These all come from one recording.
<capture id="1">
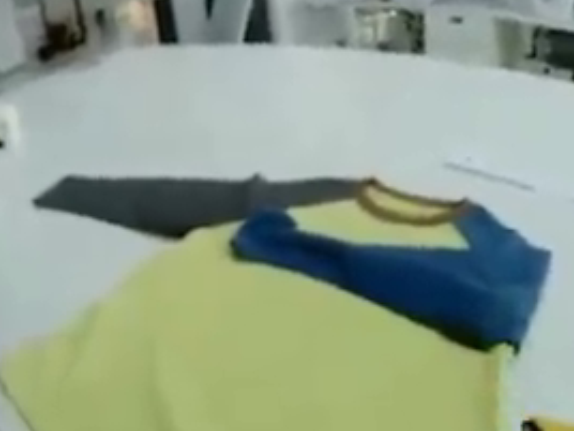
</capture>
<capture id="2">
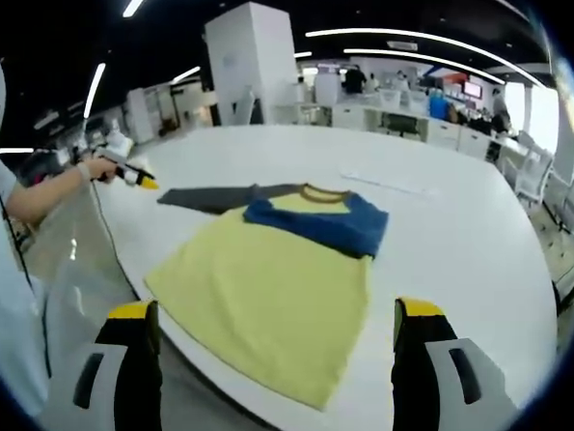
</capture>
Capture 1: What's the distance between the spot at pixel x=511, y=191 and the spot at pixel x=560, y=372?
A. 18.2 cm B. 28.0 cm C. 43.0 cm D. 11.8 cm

B

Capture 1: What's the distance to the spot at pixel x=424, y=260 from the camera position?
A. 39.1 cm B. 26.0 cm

A

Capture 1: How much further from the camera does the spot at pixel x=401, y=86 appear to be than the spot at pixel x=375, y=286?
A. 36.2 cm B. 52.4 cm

B

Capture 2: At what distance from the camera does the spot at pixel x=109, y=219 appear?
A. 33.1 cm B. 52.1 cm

B

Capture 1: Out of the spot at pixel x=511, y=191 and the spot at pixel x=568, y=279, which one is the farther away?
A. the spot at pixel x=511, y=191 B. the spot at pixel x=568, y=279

A

